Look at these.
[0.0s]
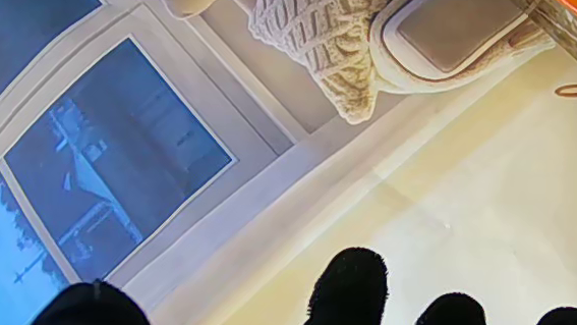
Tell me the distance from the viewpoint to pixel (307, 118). Roughly 58.2 centimetres.
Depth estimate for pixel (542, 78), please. I'd say 51.2 centimetres.
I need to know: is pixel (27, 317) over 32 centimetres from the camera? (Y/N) Y
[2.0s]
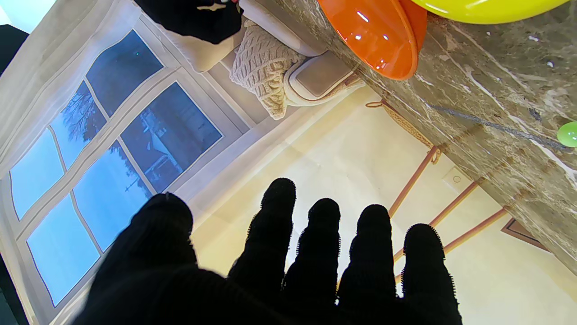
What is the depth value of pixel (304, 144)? About 52.6 centimetres.
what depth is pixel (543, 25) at Somewhere near 15.1 centimetres.
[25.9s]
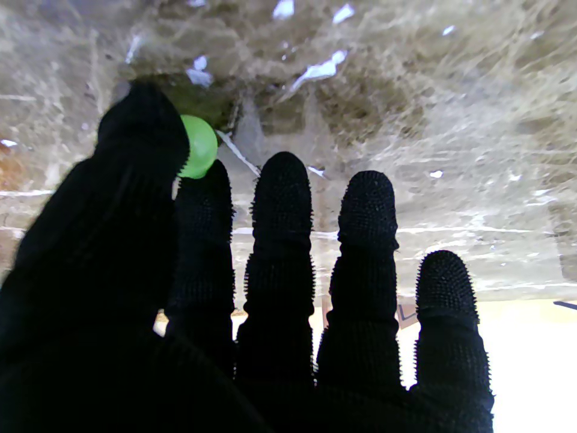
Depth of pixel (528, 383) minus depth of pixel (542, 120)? Around 26.4 centimetres, I think.
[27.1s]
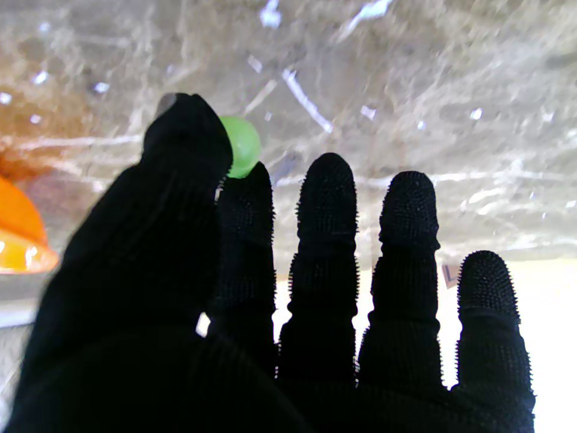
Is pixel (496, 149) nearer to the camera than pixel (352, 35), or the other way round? I'd say pixel (352, 35).
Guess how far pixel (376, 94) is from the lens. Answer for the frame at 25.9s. 10.2 centimetres.
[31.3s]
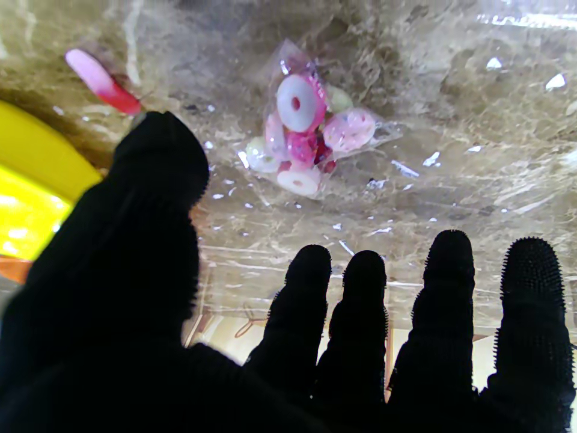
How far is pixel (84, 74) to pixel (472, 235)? The distance is about 23.1 centimetres.
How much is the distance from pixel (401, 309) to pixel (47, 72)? Looks like 39.2 centimetres.
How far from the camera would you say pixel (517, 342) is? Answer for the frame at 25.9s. It's about 40.0 centimetres away.
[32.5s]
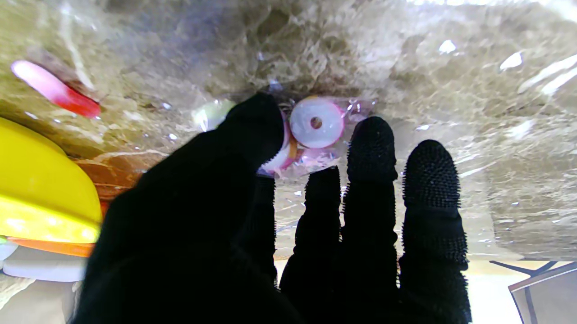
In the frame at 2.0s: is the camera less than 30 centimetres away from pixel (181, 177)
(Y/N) N
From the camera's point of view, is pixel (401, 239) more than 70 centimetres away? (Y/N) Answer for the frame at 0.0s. N
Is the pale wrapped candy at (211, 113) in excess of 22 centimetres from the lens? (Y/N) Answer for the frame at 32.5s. N
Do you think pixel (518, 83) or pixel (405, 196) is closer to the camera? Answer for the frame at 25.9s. It's pixel (518, 83).
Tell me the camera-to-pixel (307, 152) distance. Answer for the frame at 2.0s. 52.1 centimetres from the camera.
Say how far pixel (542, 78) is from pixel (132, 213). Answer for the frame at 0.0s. Somewhere around 43.5 centimetres.
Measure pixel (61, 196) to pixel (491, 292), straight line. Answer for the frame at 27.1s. Around 26.8 centimetres, point to point.
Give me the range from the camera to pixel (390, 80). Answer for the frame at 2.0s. About 41.0 centimetres from the camera.
